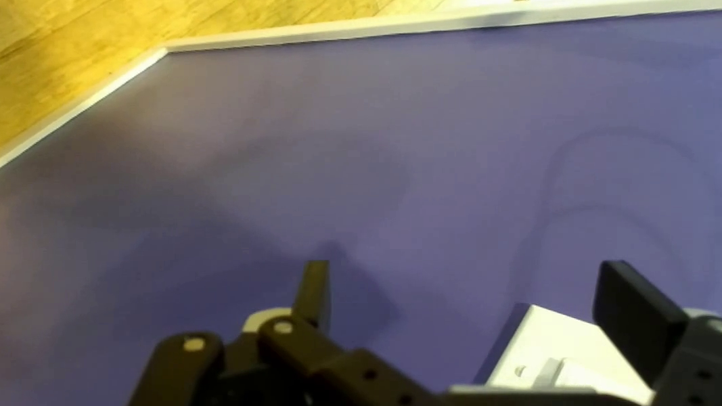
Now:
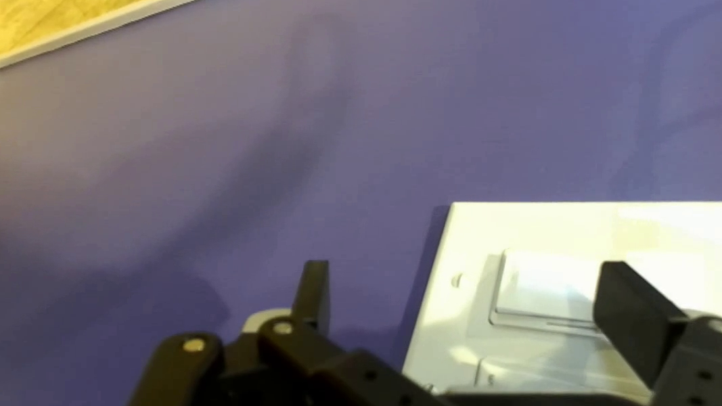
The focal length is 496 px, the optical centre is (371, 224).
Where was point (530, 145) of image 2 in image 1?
hidden
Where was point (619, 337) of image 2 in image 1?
on the gripper
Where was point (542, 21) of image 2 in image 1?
[650, 162]
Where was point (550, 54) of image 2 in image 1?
[648, 196]
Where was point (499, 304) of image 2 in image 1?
hidden
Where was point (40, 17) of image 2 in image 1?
[213, 11]
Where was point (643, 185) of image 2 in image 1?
hidden
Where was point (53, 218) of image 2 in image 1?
[204, 208]
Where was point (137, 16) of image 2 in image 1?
[297, 39]
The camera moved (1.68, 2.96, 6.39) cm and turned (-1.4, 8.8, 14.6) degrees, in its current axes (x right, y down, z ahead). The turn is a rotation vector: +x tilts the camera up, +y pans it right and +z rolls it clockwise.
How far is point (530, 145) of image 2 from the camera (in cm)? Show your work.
In image 1: hidden, so can't triangulate
Depth by eye ≈ 23.1 cm
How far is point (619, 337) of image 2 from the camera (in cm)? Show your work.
In image 1: it moves with the camera, so can't triangulate
Depth by eye ≈ 14.5 cm
